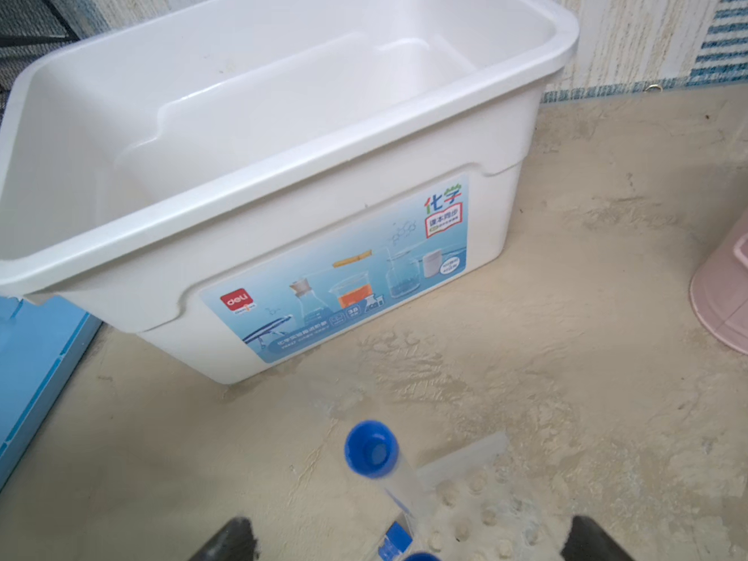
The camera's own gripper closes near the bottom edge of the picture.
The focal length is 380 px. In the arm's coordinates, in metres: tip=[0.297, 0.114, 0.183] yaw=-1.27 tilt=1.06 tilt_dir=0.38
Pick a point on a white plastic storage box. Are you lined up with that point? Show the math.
White plastic storage box: pixel (210, 233)
Going straight down, the gripper lands at: (412, 549)
Error right in the image ≈ -0.102 m
Error up in the image ≈ 0.135 m
Image right, in the arm's axes = (cos(yaw), sin(yaw)) = (cos(-1.27), sin(-1.27)) = (0.296, -0.955)
Image up, in the arm's axes = (-sin(yaw), cos(yaw)) = (0.955, 0.296)
Move = error right · image right + error up · image up = -0.102 · (0.296, -0.955) + 0.135 · (0.955, 0.296) = (0.099, 0.137) m
New position = tip + move = (0.297, 0.114) + (0.099, 0.137) = (0.396, 0.251) m
Length of the move = √(0.099² + 0.137²) = 0.169 m
Lined up (within 0.02 m)? 0.169 ≥ 0.02, so no
